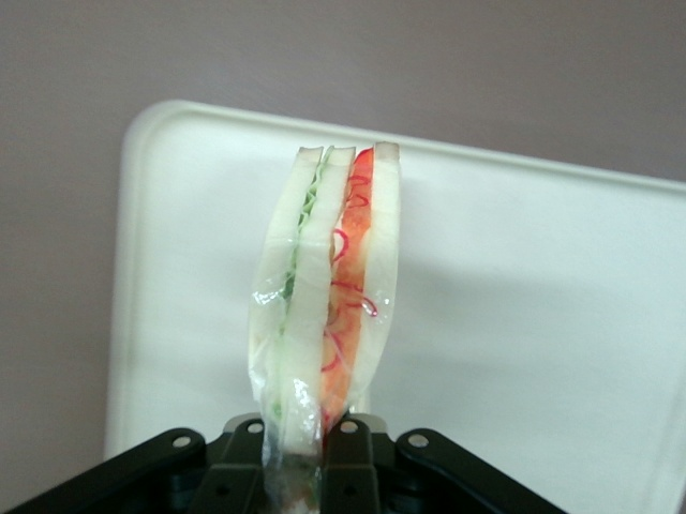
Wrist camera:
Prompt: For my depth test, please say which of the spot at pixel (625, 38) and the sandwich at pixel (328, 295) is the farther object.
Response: spot at pixel (625, 38)

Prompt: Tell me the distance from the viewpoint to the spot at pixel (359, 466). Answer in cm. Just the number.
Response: 9.4

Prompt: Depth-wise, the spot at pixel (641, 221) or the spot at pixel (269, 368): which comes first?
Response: spot at pixel (269, 368)

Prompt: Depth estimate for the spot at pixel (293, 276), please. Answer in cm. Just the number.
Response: 12.1

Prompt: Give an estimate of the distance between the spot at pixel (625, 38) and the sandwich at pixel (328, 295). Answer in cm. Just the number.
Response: 24.0

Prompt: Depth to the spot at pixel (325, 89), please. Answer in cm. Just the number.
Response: 23.9

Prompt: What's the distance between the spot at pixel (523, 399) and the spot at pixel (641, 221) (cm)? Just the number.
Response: 13.2

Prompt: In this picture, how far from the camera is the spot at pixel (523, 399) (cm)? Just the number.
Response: 26.8

